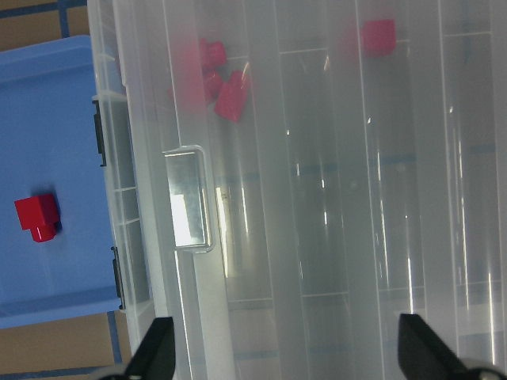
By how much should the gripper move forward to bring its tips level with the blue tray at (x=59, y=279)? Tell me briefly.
Approximately 310 millimetres.
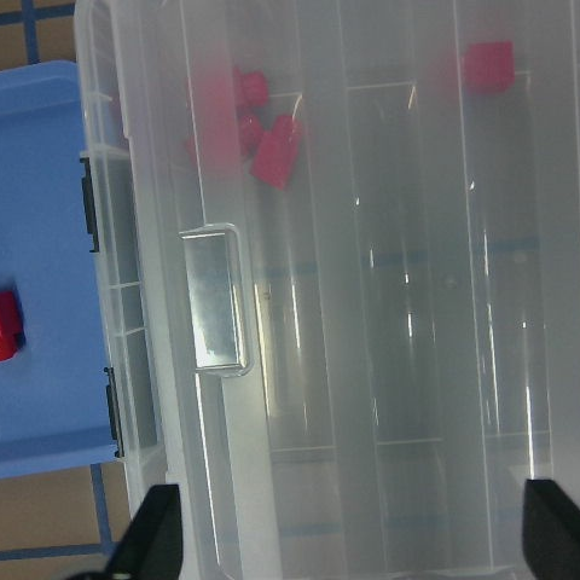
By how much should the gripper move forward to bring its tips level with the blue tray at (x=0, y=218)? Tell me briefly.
Approximately 334 millimetres.
